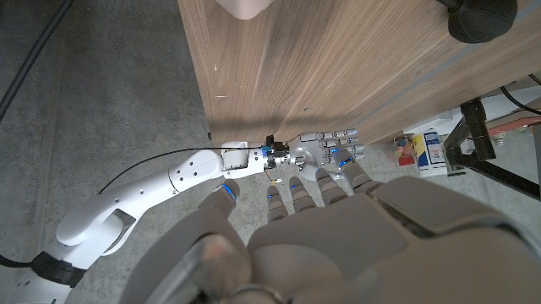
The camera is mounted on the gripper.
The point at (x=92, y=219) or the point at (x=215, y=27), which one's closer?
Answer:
point at (x=215, y=27)
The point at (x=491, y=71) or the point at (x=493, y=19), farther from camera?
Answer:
point at (x=491, y=71)
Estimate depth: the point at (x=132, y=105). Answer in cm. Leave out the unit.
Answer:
82.4
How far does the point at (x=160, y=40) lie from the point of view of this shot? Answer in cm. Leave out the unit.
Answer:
90.3
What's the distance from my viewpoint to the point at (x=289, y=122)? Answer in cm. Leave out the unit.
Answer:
56.9
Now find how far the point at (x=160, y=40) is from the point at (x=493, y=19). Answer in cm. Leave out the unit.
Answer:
111.6
